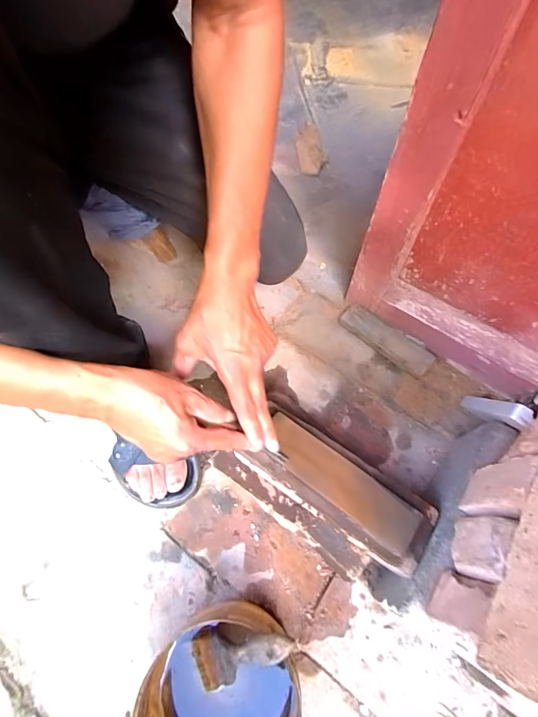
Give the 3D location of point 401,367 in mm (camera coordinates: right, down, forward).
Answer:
(219, 16, 598)

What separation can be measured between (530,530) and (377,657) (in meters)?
0.29

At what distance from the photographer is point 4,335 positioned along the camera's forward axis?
0.28 m

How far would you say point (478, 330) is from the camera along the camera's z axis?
0.57 m

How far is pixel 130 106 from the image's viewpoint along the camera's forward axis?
1.276ft

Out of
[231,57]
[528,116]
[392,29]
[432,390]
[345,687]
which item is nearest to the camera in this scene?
[231,57]

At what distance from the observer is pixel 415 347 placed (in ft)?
1.97

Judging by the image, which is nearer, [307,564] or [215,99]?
[215,99]

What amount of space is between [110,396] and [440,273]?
50.0cm

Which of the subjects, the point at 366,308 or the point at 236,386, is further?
the point at 366,308

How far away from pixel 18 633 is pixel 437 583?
504mm

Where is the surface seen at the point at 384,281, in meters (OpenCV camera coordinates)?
(0.179, -0.120, 0.559)

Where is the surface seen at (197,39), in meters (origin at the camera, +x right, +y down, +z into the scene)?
(-0.064, -0.287, 0.325)

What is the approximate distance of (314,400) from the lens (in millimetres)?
583

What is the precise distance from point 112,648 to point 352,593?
30.6 centimetres

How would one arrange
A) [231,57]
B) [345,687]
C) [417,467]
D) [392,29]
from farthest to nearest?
[392,29] → [417,467] → [345,687] → [231,57]

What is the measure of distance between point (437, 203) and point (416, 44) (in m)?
0.98

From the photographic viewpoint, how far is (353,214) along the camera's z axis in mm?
768

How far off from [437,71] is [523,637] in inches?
17.56

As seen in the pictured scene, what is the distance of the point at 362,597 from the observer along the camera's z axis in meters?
0.46

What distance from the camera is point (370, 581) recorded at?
1.539ft

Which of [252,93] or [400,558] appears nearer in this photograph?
[252,93]

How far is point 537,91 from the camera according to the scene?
345mm
